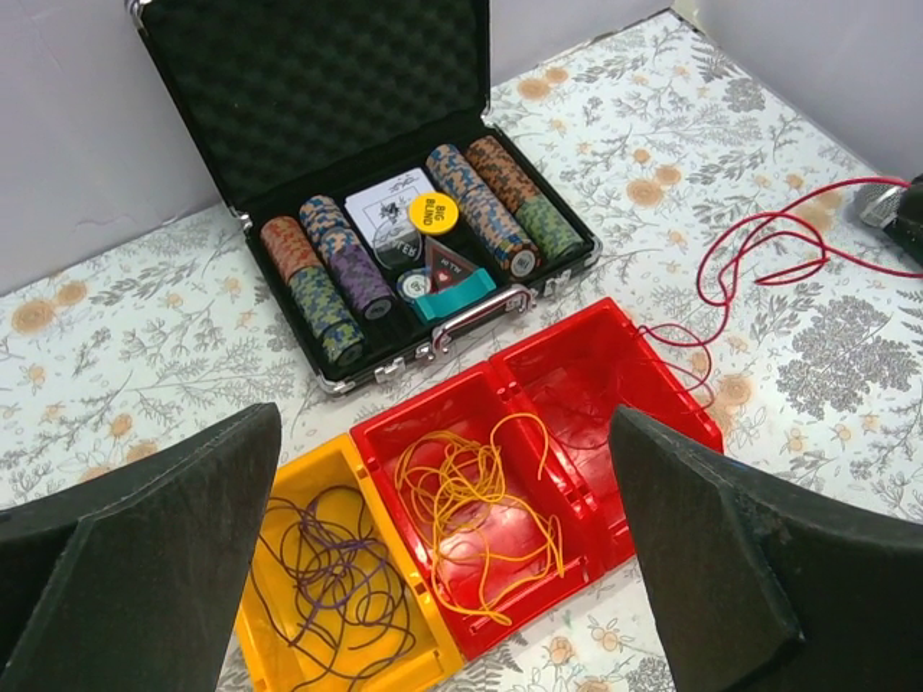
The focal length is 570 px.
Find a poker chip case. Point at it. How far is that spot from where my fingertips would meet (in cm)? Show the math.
Where the fingertips would meet: pixel (444, 419), depth ≈ 14.9 cm
Poker chip case: pixel (306, 100), depth ≈ 51.9 cm
Ahead = object depth − fingertip depth = 51.9 − 14.9 = 37.0 cm
Right of the fingertips ≈ -13.1 cm
Down from the fingertips ≈ -25.0 cm
Total distance = √(ahead² + right² + down²) = √(37.0² + (-13.1)² + (-25.0)²) = 46.5 cm
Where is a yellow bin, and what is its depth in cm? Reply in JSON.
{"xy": [277, 666], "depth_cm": 36.5}
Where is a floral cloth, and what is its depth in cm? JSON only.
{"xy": [133, 349], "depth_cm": 53.6}
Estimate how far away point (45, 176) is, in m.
0.493
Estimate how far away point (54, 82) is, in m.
0.438
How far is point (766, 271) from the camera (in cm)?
57.8
